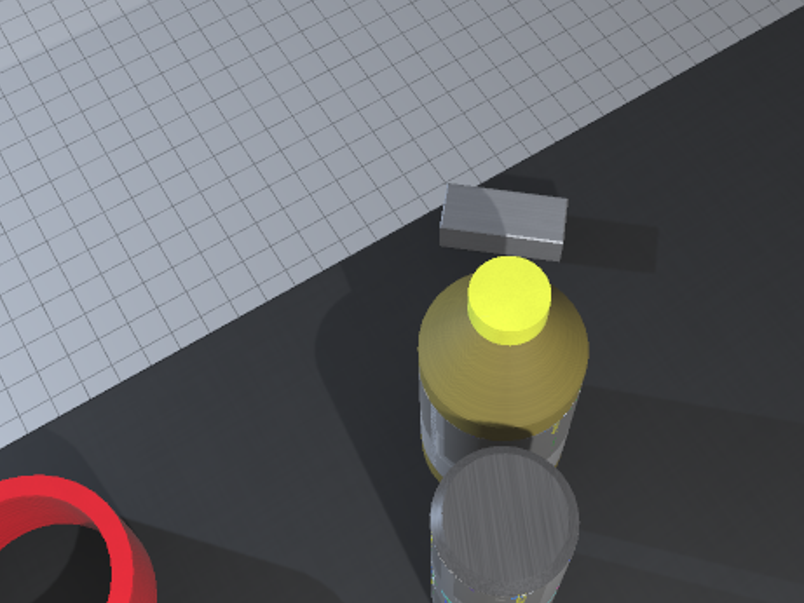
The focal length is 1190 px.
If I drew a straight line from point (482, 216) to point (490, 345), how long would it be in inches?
6.8 in

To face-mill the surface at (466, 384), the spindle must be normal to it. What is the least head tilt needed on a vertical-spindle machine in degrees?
57°

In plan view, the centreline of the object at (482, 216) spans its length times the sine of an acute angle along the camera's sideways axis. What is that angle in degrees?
77°

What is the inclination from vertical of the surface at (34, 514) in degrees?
0°

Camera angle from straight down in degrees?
24°

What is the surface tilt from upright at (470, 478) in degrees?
89°

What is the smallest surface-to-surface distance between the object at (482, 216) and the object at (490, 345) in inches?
2.5 in

